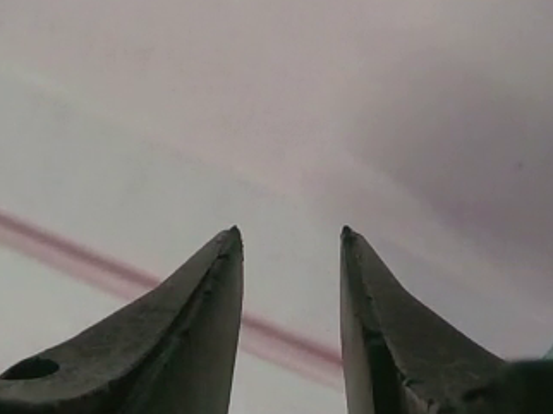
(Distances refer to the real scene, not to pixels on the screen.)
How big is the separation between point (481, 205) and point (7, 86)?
143 mm

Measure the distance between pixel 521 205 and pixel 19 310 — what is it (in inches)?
6.96

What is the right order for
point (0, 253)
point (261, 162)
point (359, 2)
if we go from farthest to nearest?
point (0, 253), point (261, 162), point (359, 2)

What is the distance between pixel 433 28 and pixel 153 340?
0.378 feet

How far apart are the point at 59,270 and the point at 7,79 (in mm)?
69

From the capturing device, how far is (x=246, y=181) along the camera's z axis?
0.664 feet

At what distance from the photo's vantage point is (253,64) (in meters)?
0.182

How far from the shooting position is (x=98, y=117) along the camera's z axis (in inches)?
7.91

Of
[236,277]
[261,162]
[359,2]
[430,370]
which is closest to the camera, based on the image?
[430,370]

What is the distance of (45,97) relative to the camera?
0.660 ft

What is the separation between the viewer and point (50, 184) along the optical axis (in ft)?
0.714

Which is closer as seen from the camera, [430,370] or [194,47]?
[430,370]

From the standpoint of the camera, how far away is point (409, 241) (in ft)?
0.664

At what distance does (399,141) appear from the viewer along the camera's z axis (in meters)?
0.186

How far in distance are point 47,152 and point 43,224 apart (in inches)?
1.09

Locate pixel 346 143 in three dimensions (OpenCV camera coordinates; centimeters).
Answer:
(2.0, -1.8, 19.0)

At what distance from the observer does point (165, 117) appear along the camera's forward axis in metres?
0.197

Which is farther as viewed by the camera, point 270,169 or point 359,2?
point 270,169

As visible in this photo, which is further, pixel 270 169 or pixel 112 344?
pixel 270 169

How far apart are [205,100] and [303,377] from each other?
4.17 inches

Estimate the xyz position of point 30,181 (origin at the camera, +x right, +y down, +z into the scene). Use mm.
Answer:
(-78, -8, 218)

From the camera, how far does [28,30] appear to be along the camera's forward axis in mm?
191

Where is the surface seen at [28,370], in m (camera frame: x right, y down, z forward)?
(-0.028, 0.018, 0.078)
